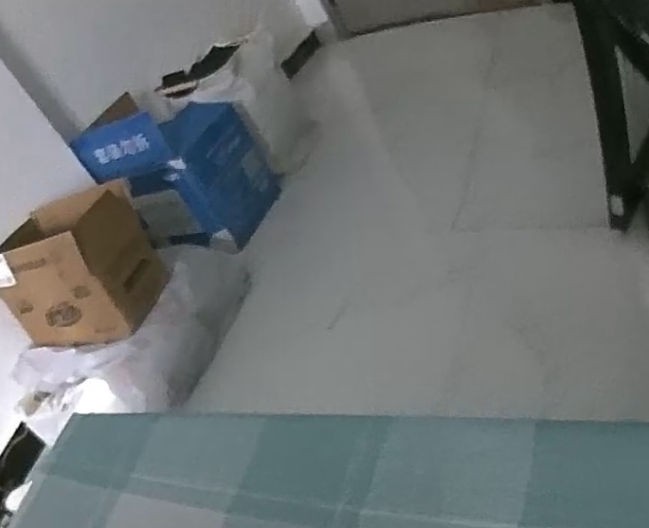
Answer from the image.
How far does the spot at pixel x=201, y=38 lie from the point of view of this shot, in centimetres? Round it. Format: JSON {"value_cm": 170}
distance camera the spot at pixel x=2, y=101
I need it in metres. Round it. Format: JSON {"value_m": 1.06}
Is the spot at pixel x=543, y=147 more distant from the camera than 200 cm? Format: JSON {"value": false}
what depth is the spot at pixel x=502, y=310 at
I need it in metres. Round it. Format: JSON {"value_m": 0.88}
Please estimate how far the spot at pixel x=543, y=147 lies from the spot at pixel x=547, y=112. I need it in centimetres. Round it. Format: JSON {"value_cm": 18}
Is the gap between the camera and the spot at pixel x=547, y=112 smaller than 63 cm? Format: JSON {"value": false}
